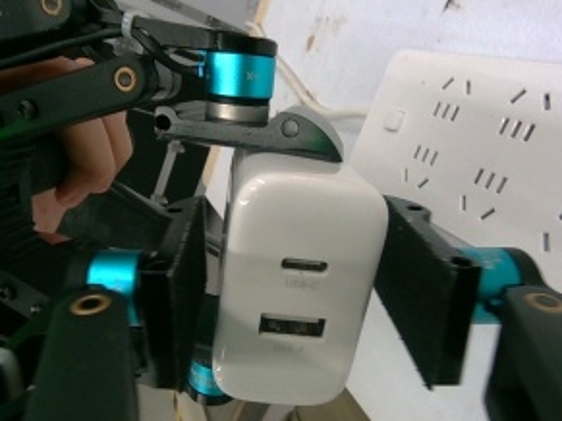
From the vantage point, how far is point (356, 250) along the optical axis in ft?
0.25

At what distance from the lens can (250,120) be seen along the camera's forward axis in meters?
0.08

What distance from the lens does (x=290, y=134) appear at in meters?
0.08

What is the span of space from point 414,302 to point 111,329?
72 millimetres

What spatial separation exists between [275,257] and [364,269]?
0.054 ft

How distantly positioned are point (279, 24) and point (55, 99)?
17.91 inches

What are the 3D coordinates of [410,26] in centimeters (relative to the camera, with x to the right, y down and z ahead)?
(9.2, -13.2, 30.4)

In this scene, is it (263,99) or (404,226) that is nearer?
(263,99)

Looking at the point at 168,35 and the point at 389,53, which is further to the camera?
the point at 389,53

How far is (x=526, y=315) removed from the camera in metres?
0.09

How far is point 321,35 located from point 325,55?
0.03 meters

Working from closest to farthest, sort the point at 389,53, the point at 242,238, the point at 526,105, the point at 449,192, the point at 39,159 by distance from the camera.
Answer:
1. the point at 242,238
2. the point at 39,159
3. the point at 526,105
4. the point at 449,192
5. the point at 389,53

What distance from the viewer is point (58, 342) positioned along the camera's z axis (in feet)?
0.23

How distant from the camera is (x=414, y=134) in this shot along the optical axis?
0.24m

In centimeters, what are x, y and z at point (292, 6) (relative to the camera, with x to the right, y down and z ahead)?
(1.2, -22.8, 46.7)

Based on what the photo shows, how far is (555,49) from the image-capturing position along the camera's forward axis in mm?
218

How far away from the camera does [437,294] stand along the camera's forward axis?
0.10 metres

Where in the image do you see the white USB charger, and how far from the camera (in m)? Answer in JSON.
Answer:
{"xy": [292, 282], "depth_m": 0.078}
